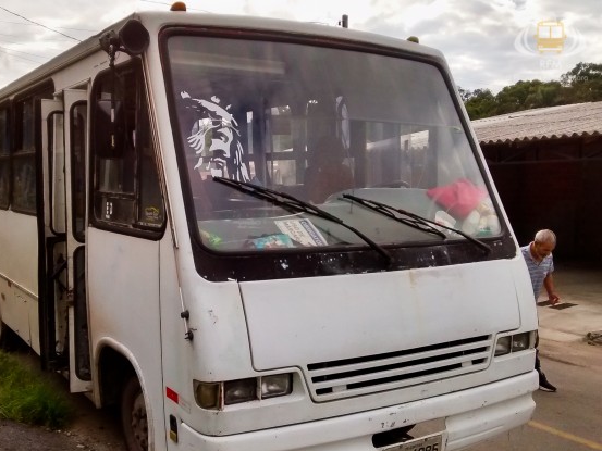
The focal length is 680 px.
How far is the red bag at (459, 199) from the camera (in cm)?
397.9
